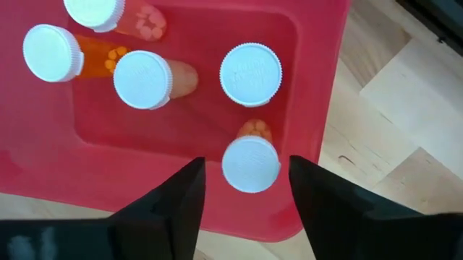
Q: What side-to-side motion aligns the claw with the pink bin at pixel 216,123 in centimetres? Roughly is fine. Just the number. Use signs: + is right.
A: -2
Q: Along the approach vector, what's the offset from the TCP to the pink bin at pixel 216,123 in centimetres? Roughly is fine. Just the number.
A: 7
